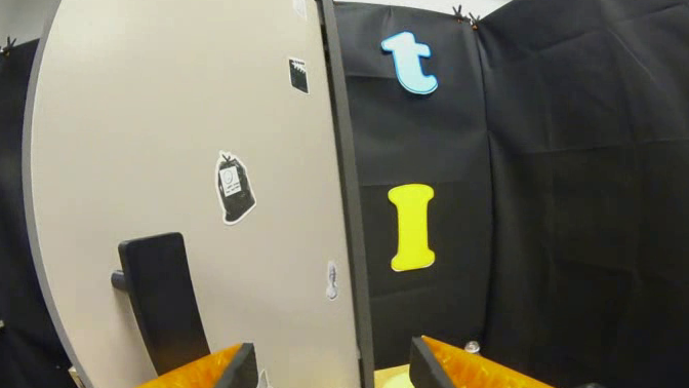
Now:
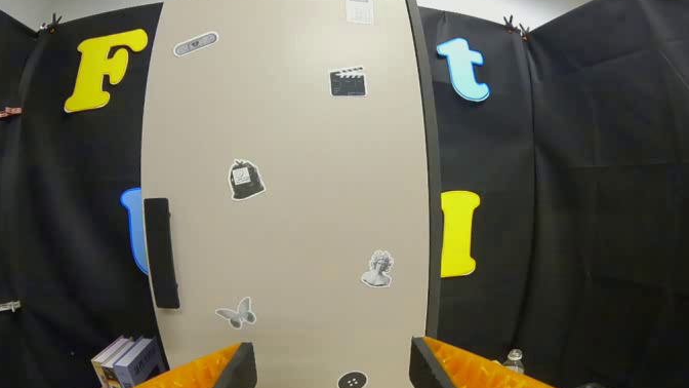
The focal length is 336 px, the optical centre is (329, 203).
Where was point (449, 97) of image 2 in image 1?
[395, 91]
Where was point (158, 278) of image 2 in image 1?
moved
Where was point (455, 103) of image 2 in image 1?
[402, 97]
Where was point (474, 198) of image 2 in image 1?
[427, 190]
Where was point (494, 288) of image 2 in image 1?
[457, 280]
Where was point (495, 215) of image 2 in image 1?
[451, 206]
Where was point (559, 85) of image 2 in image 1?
[510, 72]
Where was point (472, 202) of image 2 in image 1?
[425, 195]
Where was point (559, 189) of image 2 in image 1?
[515, 177]
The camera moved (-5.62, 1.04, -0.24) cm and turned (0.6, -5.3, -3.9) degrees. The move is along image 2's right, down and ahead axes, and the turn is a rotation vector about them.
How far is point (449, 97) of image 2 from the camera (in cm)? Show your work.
Match in image 1: (395, 91)
Lens distortion: too large to triangulate
Depth by eye ≈ 99.6 cm
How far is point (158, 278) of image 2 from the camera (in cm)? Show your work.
Match in image 1: it moved, so can't triangulate
Depth by eye ≈ 32.8 cm
